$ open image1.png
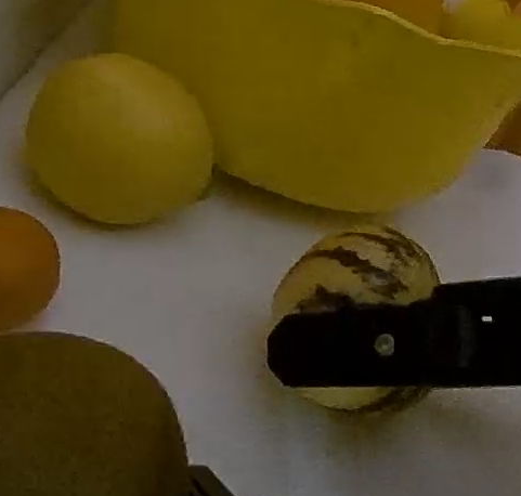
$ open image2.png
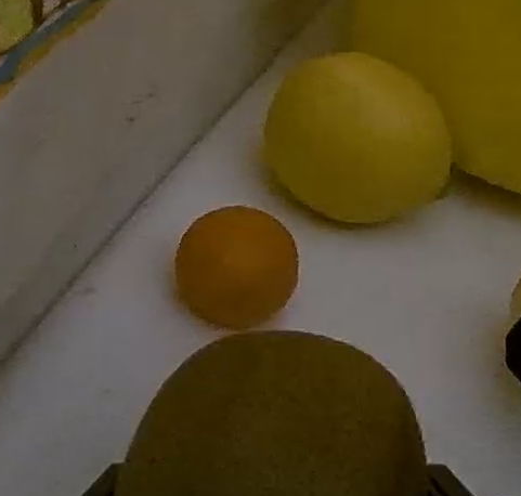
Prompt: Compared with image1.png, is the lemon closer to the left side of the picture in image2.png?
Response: no

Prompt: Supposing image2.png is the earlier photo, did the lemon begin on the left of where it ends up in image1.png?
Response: no

